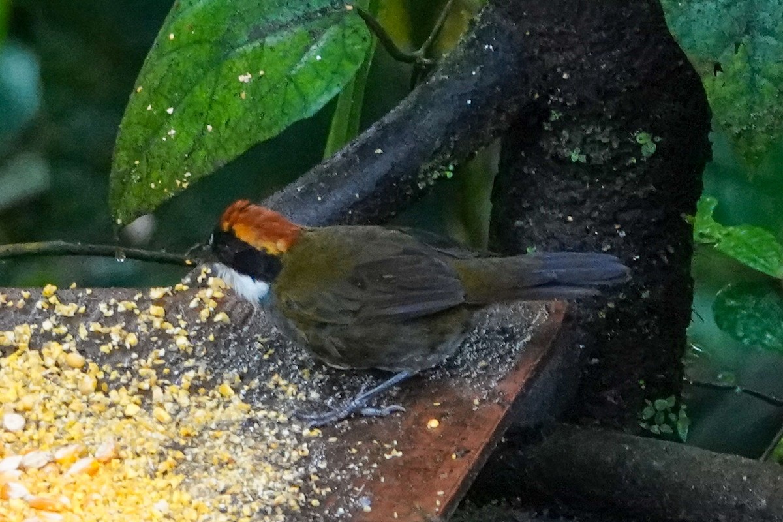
> I need the width of the bird at (383, 290). Give it in cm. Answer in a sentence.
A grasp on the bird at (383, 290) requires a jaw opening of about 8.0 centimeters.
> Could you tell me how long the bird at (383, 290) is in the real world, in cm? Answer in a sentence.
In real life, the bird at (383, 290) is about 17.4 centimeters long.
> what is distance of the bird at (383, 290) to the camera
Give it in cm. Answer in a sentence.
The camera is separated from the bird at (383, 290) by 54.4 centimeters.
